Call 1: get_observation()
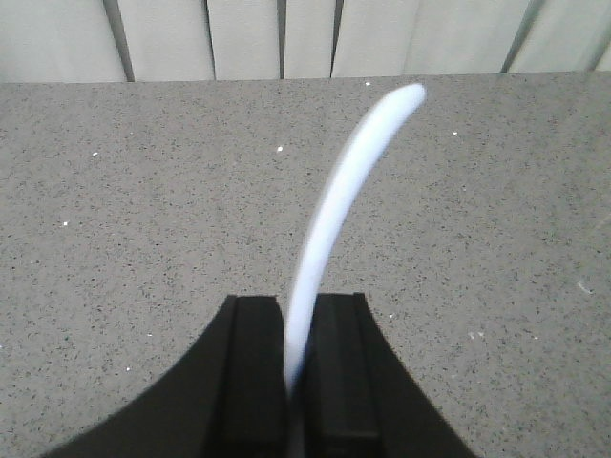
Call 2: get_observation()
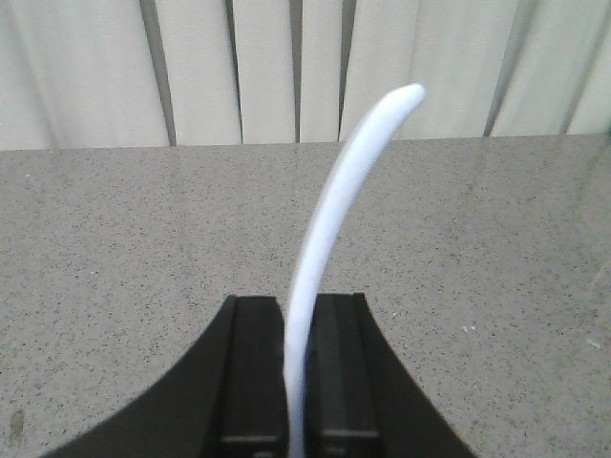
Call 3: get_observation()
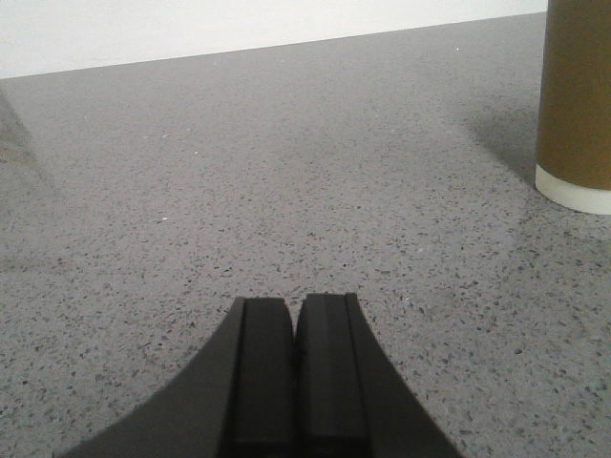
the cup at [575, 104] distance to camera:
9 inches.
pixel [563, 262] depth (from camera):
9 inches.
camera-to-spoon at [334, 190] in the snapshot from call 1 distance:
4 inches.
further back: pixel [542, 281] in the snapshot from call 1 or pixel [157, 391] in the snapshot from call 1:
Pixel [542, 281] in the snapshot from call 1.
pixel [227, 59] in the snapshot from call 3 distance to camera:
24 inches.
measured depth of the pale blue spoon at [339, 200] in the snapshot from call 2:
4 inches.
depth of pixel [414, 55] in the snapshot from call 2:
26 inches.
